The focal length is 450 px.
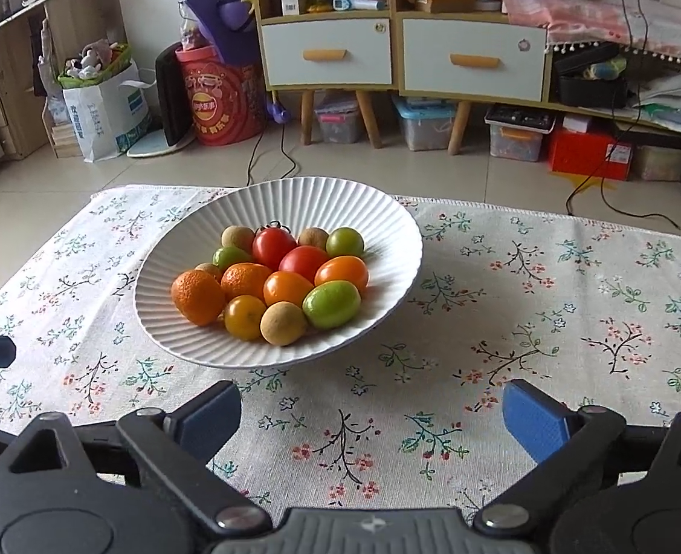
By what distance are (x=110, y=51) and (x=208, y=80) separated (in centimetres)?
49.3

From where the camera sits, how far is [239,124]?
138.7cm

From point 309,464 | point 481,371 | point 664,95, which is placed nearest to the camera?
point 309,464

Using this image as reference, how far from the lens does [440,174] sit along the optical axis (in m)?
1.13

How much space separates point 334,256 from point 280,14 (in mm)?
1077

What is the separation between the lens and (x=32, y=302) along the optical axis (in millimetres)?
376

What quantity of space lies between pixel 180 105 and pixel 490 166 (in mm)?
1010

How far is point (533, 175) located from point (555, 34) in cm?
38.4

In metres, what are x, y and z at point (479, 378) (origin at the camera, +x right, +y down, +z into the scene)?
(0.086, 0.063, 0.266)

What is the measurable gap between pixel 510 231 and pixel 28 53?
2298 mm

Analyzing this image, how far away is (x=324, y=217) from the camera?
14.68 inches

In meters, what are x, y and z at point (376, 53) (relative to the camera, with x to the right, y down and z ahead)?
(0.086, -0.575, 1.057)

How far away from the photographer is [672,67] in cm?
84.3

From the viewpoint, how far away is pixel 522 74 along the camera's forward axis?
0.97m

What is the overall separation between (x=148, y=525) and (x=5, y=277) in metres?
1.36

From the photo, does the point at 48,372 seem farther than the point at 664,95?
No

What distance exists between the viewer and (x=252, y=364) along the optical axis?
23.8 cm

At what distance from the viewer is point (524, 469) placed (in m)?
0.22

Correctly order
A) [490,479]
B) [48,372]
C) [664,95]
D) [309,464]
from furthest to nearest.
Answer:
1. [664,95]
2. [48,372]
3. [309,464]
4. [490,479]

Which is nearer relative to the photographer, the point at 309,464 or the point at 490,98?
the point at 309,464

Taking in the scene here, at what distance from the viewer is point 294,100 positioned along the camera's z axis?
1.28 metres

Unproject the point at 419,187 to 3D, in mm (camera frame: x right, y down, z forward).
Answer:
(196, -224, 1097)

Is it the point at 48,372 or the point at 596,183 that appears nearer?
the point at 48,372
